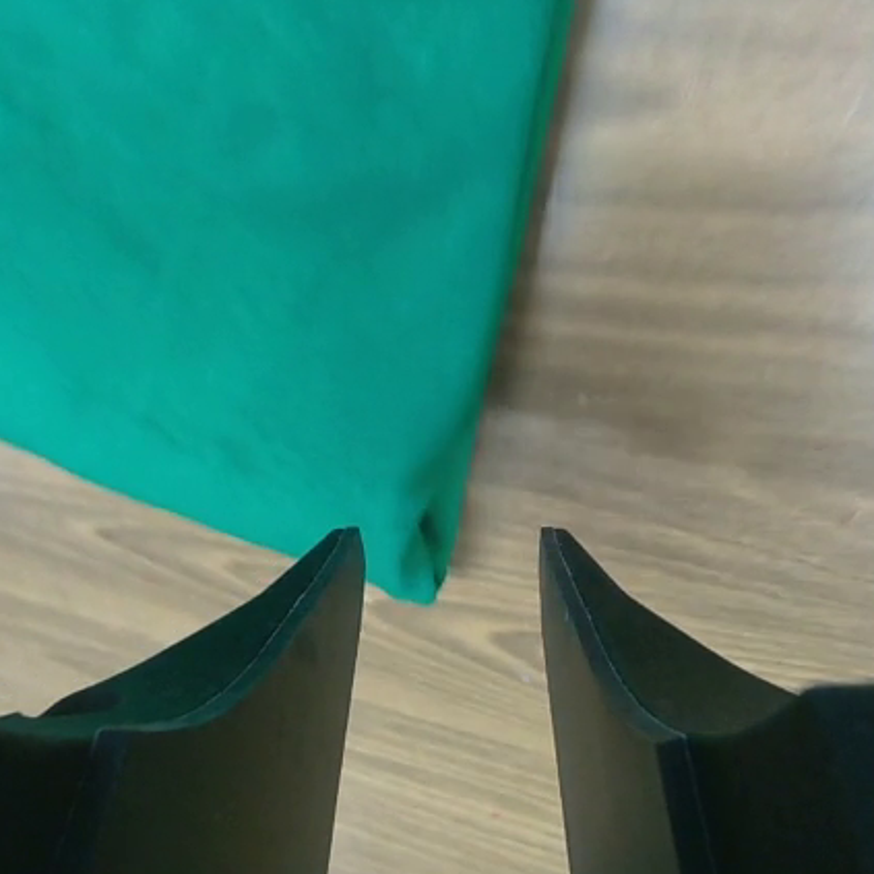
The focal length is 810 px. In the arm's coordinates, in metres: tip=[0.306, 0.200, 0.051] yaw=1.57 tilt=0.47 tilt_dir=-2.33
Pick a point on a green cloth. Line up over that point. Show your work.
Green cloth: at (170, 205)
Spot straight below the gripper: (507, 448)
Offset right in the image ≈ -0.066 m
Offset up in the image ≈ 0.051 m
Image right, in the arm's axes = (cos(yaw), sin(yaw)) = (cos(1.57), sin(1.57)) = (0.001, 1.000)
Image up, in the arm's axes = (-sin(yaw), cos(yaw)) = (-1.000, 0.001)
Move = offset right * image right + offset up * image up = -0.066 * (0.001, 1.000) + 0.051 * (-1.000, 0.001) = (-0.051, -0.066) m
Target = tip + move = (0.306, 0.200) + (-0.051, -0.066) = (0.255, 0.134) m
Length of the move = sqrt((-0.051)^2 + (-0.066)^2) = 0.083 m
Lined up before the move (within 0.02 m)? 0.083 >= 0.02, so no
